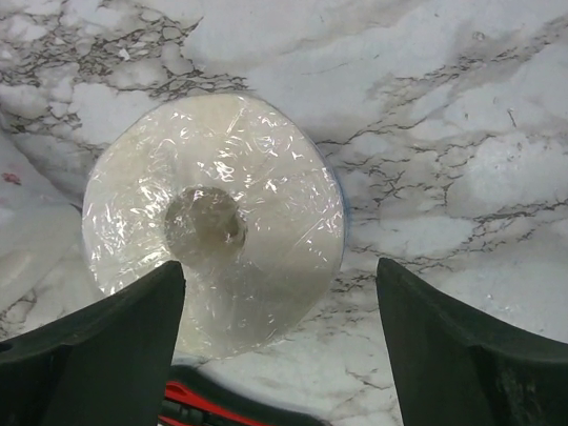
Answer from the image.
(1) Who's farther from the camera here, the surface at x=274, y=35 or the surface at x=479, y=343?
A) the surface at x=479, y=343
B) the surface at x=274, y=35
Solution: B) the surface at x=274, y=35
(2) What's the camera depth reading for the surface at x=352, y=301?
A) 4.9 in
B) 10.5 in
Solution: B) 10.5 in
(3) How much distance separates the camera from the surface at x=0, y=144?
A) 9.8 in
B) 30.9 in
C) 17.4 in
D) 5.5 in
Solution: A) 9.8 in
